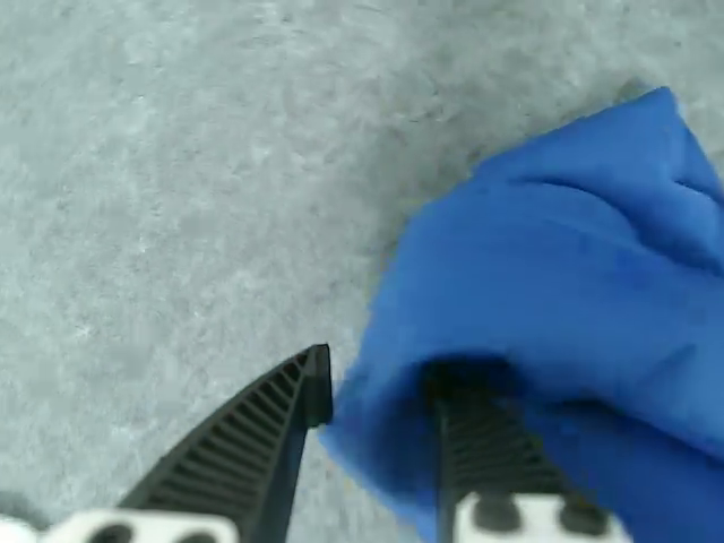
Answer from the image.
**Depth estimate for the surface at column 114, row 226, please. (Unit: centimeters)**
about 23.4 cm

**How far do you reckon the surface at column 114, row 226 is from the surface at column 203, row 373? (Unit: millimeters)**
about 79 mm

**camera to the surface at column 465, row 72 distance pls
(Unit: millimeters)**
about 212 mm

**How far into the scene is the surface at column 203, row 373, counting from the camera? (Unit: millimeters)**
about 225 mm

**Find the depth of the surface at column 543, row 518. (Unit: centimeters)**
about 7.4 cm

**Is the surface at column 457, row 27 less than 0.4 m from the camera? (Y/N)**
Y

